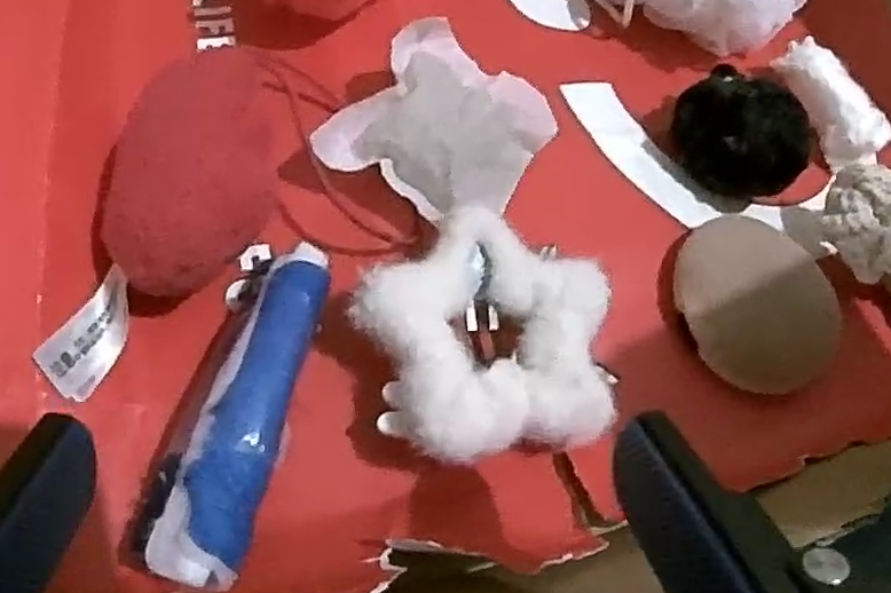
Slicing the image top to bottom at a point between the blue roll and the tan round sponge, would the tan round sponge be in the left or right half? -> Right.
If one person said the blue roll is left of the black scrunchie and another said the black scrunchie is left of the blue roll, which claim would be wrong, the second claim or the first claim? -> The second claim.
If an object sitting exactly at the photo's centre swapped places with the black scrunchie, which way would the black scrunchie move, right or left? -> Left.
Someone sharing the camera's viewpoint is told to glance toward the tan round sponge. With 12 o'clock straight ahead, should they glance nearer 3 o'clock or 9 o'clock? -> 3 o'clock.
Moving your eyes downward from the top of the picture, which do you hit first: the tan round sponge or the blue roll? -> The tan round sponge.
